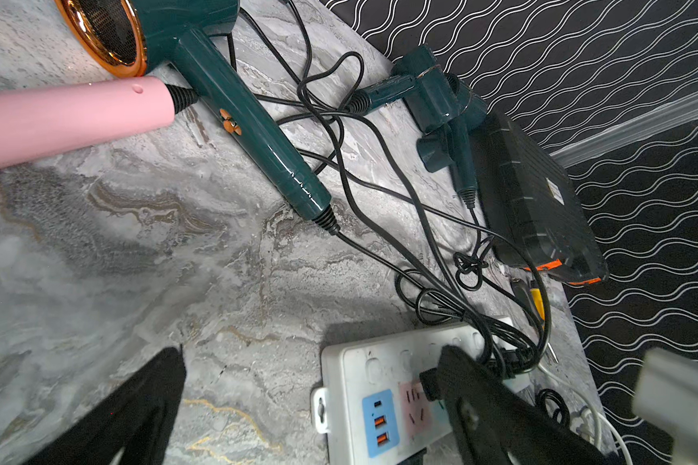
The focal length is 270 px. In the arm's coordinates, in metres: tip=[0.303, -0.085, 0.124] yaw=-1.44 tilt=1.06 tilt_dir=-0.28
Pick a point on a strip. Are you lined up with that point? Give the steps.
Strip: pixel (355, 371)
Spot straight below the gripper: (214, 358)
Gap right in the picture ≈ 0.097 m
Gap up in the picture ≈ -0.009 m
Picture right, in the arm's axes = (cos(yaw), sin(yaw)) = (cos(-1.44), sin(-1.44)) = (0.130, -0.991)
Picture up, in the arm's axes = (-sin(yaw), cos(yaw)) = (0.991, 0.130)
Move = gap right * picture right + gap up * picture up = 0.097 * (0.130, -0.991) + (-0.009) * (0.991, 0.130) = (0.004, -0.097) m
Target = tip + move = (0.303, -0.085) + (0.004, -0.097) = (0.307, -0.182) m
Distance to move = sqrt(0.004^2 + (-0.097)^2) = 0.097 m
Lined up (within 0.02 m)? 0.097 >= 0.02, so no
